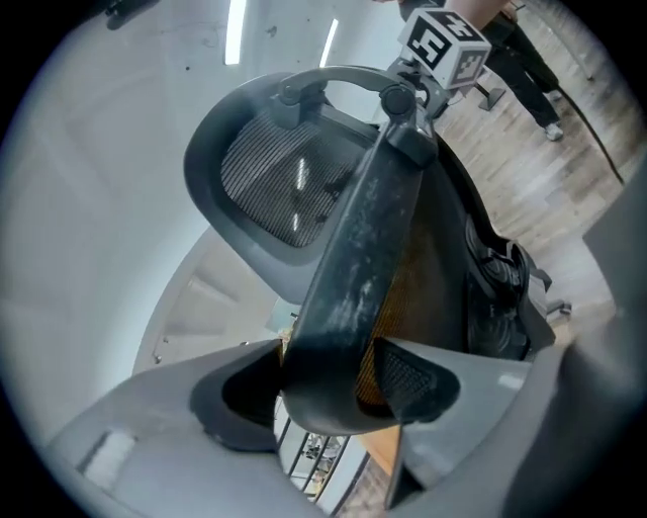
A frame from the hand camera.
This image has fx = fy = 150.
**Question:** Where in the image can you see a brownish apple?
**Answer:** This image doesn't seem to have a brownish apple in it.

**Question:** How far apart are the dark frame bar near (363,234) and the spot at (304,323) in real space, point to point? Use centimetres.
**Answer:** Approximately 7.2 centimetres

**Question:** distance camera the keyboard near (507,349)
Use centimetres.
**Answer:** I can't find the keyboard in this picture.

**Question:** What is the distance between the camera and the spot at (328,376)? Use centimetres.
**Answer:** Approximately 9.5 centimetres

